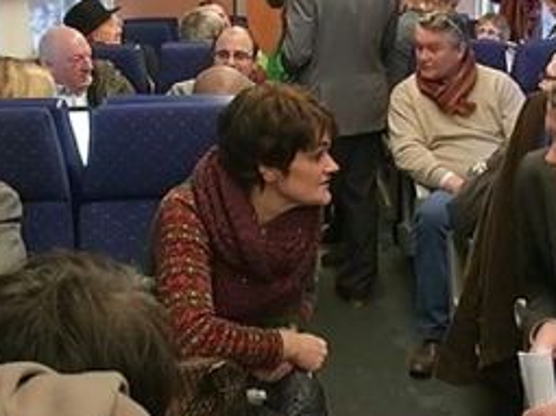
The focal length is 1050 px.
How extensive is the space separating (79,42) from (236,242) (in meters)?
2.57

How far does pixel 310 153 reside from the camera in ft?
7.09

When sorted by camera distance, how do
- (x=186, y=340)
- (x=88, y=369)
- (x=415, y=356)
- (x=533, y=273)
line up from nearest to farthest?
(x=88, y=369), (x=186, y=340), (x=533, y=273), (x=415, y=356)

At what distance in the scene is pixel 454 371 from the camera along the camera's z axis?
9.67 ft

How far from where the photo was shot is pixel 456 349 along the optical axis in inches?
115

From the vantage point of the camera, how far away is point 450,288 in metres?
3.93

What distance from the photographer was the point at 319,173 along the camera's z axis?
2.19 meters

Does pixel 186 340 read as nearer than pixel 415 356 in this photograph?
Yes

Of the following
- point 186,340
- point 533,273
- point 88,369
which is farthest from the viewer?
point 533,273

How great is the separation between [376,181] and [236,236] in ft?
8.68

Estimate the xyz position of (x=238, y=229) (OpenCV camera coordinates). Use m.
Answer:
(-0.08, 0.04, 2.16)

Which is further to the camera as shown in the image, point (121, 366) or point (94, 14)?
point (94, 14)

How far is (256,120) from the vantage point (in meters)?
2.16

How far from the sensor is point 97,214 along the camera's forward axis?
122 inches

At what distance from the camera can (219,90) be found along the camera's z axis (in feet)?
13.5

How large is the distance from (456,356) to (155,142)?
1.05 meters

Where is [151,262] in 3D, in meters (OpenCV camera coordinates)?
(-0.27, 0.12, 2.27)

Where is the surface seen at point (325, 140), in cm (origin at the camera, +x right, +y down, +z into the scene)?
(10, -14, 220)

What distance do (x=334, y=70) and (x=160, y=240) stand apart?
99.4 inches

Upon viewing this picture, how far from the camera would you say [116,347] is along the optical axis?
124 centimetres

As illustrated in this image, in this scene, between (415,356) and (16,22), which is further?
(16,22)

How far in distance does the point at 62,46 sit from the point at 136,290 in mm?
3312

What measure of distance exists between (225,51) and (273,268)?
118 inches
